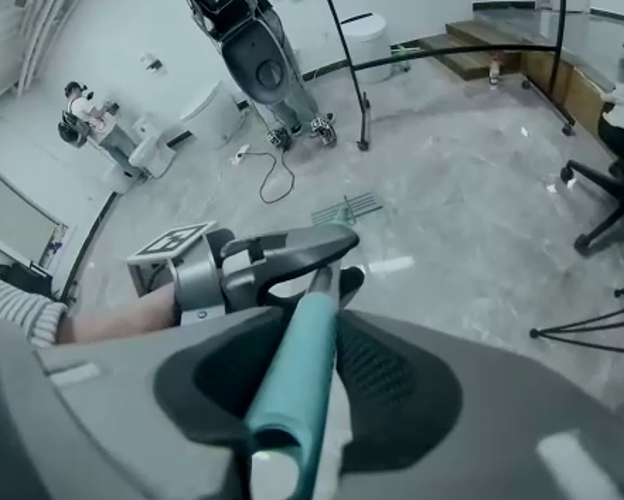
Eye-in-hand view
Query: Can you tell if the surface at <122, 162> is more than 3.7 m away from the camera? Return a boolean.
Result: False
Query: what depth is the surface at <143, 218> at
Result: 1.96 m
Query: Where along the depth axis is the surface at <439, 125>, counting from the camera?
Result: 1.01 m
